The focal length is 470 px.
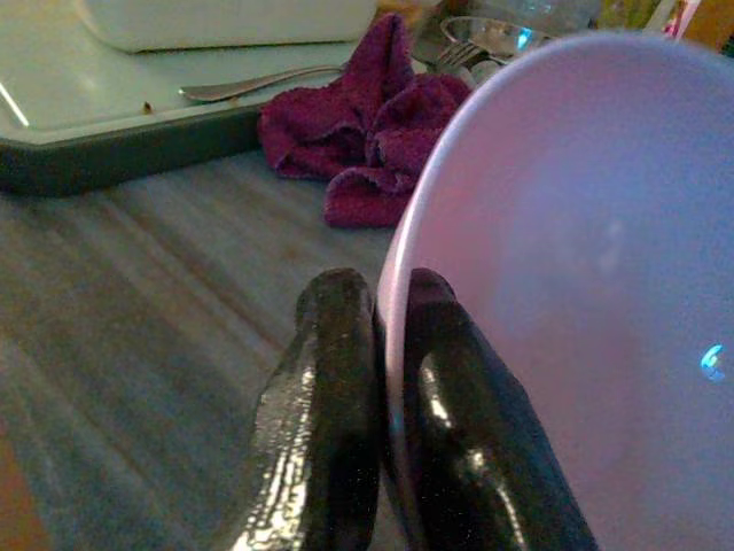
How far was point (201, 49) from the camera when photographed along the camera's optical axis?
0.29 meters

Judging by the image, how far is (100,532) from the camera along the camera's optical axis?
114mm

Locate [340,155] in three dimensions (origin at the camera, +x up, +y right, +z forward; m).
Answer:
(0.057, -0.013, 0.234)

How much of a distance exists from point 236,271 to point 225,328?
0.03m

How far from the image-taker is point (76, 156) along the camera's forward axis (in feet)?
0.65

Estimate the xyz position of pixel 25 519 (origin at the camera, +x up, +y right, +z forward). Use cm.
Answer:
(-6.2, -8.4, 11.5)

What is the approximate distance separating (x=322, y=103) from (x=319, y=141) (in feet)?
0.06

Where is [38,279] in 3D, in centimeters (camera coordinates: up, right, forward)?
(-0.4, -12.0, 16.9)

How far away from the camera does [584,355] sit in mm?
133

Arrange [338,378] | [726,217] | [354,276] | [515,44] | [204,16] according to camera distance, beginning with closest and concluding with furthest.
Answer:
[338,378], [354,276], [726,217], [204,16], [515,44]

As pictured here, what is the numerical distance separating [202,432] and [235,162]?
15.2 cm

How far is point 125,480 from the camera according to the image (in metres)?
0.12

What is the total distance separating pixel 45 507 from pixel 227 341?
65 millimetres

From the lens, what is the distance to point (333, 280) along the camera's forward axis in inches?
3.17

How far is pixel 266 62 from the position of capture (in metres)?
0.29

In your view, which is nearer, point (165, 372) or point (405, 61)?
point (165, 372)

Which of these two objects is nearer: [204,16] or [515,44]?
[204,16]

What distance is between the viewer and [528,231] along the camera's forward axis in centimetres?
12.5

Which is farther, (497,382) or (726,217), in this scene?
(726,217)

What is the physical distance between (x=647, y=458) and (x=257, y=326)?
128 mm

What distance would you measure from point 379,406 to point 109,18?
0.30m

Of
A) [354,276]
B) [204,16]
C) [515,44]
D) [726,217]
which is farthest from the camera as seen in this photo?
[515,44]

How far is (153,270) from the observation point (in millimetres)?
179
